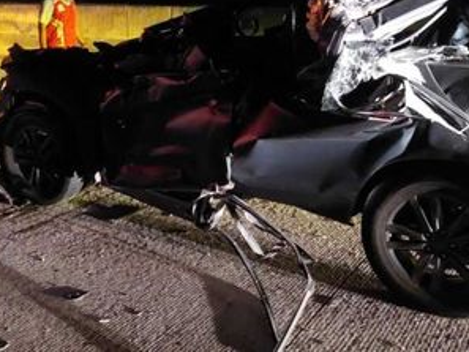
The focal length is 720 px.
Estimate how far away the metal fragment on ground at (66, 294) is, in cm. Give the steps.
Endpoints: (45, 288), (84, 296)
Physical size ~ 20.8 cm
Apparent size = sqrt((84 - 45)**2 + (296 - 288)**2) = 40 px
Distance from the camera = focal length * physical size / apparent size = 720 * 20.8 / 40 = 374.4 cm
